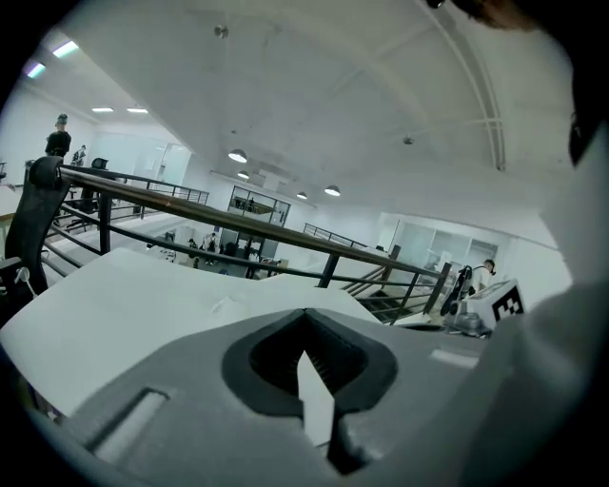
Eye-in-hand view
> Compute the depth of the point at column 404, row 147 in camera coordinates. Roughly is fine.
9 ft
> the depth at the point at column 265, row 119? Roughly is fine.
10 ft
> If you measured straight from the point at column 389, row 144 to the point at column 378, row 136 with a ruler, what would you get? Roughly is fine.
1 ft
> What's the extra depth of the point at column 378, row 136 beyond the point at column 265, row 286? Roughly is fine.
7 ft
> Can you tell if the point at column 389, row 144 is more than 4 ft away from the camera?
Yes
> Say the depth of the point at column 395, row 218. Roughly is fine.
18 ft
